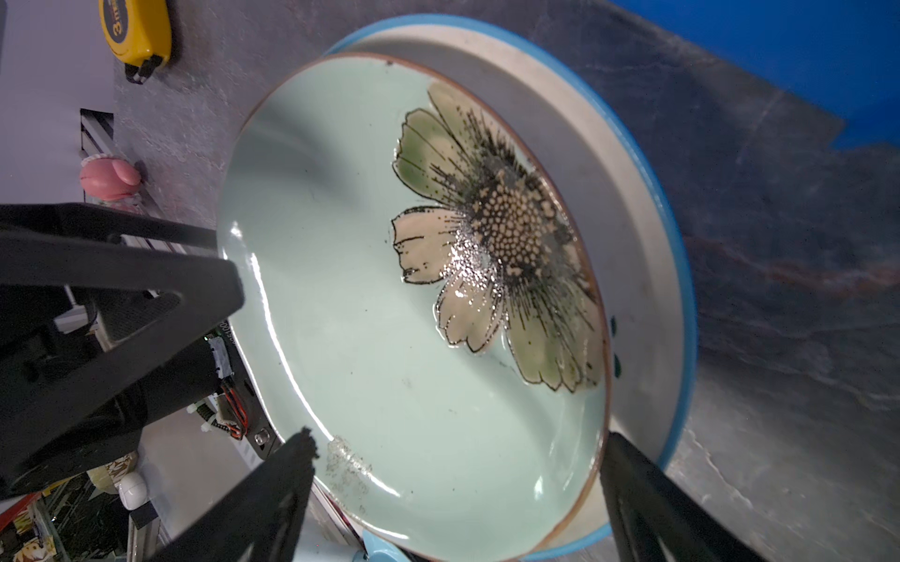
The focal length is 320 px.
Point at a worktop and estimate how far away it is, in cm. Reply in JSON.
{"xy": [204, 97], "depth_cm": 23.9}
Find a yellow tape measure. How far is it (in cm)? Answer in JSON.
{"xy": [138, 37], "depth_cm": 22.5}
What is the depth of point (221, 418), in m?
0.294
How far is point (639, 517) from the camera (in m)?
0.078
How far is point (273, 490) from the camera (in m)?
0.075
